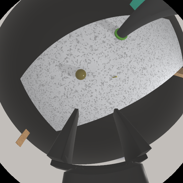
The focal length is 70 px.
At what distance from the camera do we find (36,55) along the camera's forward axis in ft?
3.156

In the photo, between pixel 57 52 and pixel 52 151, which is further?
pixel 57 52

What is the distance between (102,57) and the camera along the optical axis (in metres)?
0.413

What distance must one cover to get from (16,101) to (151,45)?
2.992 metres

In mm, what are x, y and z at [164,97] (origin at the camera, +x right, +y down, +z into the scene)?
(2019, 157, 1244)

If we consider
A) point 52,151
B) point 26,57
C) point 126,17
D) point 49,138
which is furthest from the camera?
point 49,138

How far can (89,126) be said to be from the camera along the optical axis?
148.4cm

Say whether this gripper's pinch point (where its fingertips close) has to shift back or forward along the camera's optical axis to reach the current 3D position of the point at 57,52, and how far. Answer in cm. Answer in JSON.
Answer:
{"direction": "forward", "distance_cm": 27.6}

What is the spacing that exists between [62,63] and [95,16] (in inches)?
45.49

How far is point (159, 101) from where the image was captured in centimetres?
128.2

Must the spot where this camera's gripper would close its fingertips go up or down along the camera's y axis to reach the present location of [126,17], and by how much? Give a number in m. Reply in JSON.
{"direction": "up", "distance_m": 0.592}

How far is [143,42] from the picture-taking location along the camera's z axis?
13.94 inches

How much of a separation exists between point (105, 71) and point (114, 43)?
0.644ft

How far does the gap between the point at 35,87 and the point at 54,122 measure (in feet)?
1.251

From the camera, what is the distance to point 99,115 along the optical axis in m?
0.562

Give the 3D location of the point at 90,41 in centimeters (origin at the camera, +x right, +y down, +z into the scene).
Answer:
(-0.5, -31.5, 37.8)

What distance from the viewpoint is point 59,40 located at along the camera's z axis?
0.367m

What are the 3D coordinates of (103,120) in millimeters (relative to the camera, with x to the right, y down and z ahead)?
(257, 607, 1417)

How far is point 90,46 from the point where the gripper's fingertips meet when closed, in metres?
0.416

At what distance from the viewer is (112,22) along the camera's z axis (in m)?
0.318

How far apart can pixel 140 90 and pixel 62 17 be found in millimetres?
1617

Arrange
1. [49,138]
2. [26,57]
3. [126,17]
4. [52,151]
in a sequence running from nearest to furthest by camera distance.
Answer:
[52,151]
[126,17]
[26,57]
[49,138]

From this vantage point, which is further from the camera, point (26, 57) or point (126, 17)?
point (26, 57)

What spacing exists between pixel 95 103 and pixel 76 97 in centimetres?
14.5

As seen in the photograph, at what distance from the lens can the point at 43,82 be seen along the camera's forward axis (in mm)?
470

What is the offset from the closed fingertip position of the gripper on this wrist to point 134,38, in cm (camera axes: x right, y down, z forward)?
(29.6, -41.8, 23.0)

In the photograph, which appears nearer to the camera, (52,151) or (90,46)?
(52,151)
